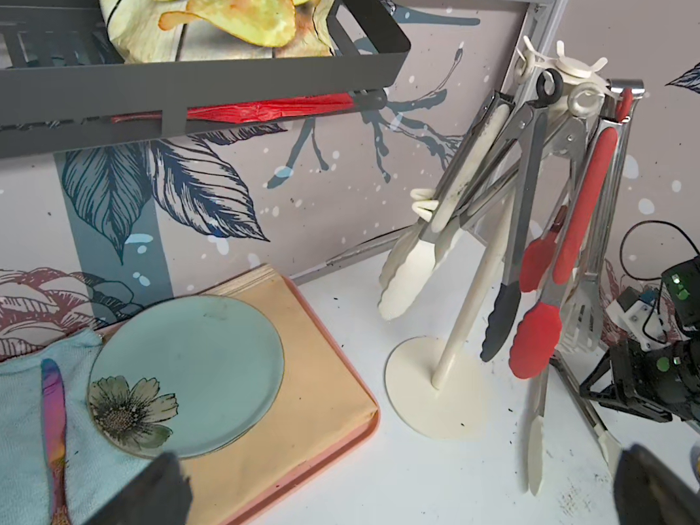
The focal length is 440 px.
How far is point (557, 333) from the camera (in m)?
0.369
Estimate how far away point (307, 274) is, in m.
0.700
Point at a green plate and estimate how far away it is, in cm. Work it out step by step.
Pixel: (190, 366)
Opposite edges: (186, 297), (186, 457)
Size in the image = 457 - 297 = 160 px
True size ~ 18.4 cm
Distance from the camera = focal length * true size / size in the image = 440 * 18.4 / 160 = 50.6 cm
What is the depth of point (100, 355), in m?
0.480
